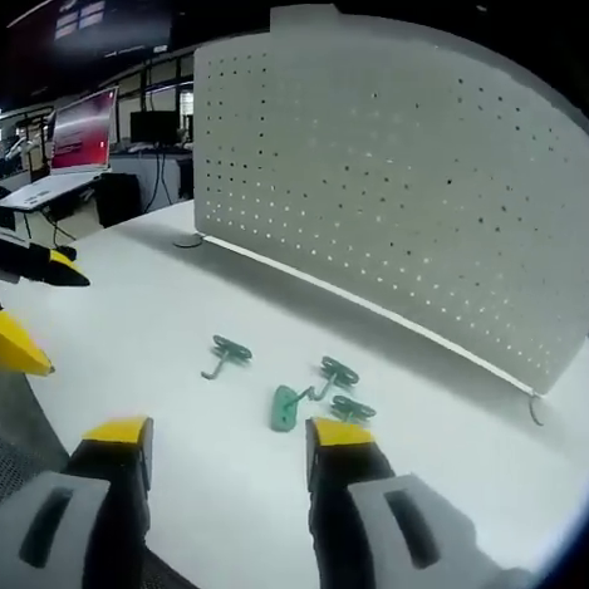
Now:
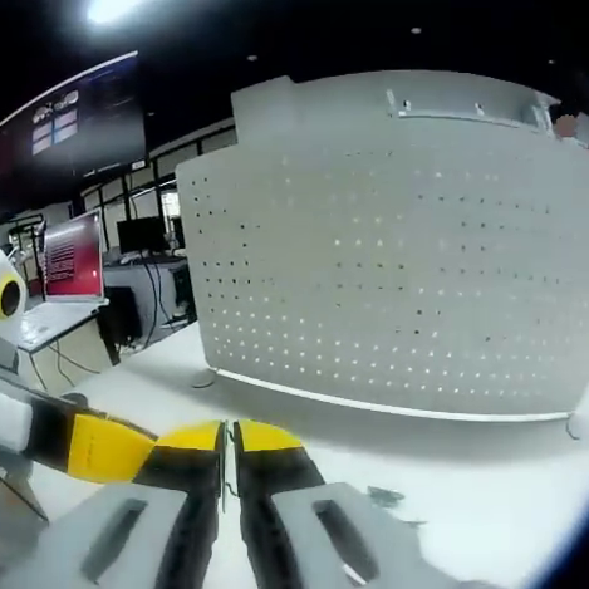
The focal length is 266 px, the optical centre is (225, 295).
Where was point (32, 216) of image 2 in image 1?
[42, 108]
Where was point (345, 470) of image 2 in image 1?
[309, 341]
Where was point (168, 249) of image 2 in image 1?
[179, 142]
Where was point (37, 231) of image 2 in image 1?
[46, 121]
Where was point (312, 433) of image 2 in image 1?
[283, 302]
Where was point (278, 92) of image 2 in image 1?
[321, 15]
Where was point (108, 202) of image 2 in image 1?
[124, 96]
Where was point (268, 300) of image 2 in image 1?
[262, 169]
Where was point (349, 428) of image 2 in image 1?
[320, 307]
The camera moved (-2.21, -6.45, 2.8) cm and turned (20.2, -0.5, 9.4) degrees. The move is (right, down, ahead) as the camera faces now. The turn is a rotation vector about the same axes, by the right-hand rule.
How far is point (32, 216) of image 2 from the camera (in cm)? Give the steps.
Match in image 1: (42, 108)
Lens distortion: too large to triangulate
Estimated depth ≈ 416.8 cm
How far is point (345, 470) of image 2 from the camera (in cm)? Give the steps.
Match in image 1: (309, 341)
Lens distortion: too large to triangulate
Estimated depth ≈ 23.1 cm
